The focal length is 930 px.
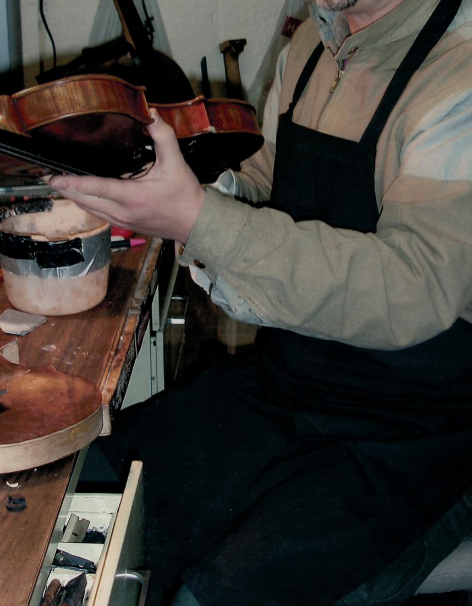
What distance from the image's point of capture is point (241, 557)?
1335 mm

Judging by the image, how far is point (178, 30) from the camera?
2.88m

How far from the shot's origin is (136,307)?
5.22 ft

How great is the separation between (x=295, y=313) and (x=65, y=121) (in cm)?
41

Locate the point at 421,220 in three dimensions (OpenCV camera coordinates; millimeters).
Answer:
(254, -114, 1265)

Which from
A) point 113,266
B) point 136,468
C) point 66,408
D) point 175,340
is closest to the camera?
point 66,408

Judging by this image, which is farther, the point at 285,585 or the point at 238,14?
the point at 238,14

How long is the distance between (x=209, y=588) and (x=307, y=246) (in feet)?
1.62

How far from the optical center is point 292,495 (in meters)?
1.40

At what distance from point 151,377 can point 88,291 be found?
0.67 metres

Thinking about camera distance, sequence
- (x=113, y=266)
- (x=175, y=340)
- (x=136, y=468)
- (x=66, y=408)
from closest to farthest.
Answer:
(x=66, y=408) < (x=136, y=468) < (x=113, y=266) < (x=175, y=340)

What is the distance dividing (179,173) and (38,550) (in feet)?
1.68

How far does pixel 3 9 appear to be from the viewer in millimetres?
2855

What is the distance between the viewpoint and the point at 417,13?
1.50 metres

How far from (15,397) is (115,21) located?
1.76 meters

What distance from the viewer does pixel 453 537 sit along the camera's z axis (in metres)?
1.45

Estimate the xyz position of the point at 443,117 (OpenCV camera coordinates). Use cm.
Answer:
(30, -27, 134)

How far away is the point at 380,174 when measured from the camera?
149 cm

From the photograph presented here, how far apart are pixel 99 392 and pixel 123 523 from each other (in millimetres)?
175

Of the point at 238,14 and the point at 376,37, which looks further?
the point at 238,14

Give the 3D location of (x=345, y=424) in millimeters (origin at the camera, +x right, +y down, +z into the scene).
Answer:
(175, 193, 1502)

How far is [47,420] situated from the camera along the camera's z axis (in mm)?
1156
